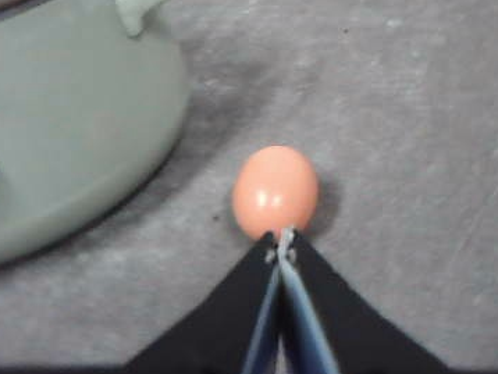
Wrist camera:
[request] left or right for the pot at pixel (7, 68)
Tell me briefly.
[reply] Going by the photo, left.
[request] How far from the camera would you say the pot is, in millimeters? A rough figure will do. Tell me briefly.
[reply] The depth is 286 mm.
[request] if the hand moves 90 mm straight ahead, does it still fall short of the egg
Yes or no?
[reply] Yes
